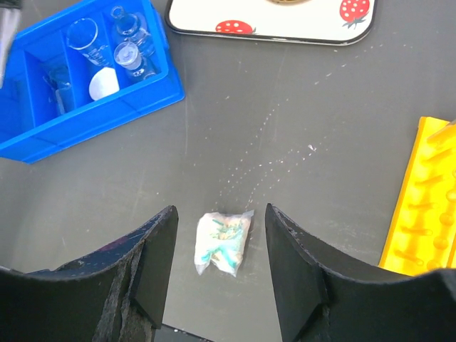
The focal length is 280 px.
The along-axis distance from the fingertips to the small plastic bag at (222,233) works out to 0.112 meters.
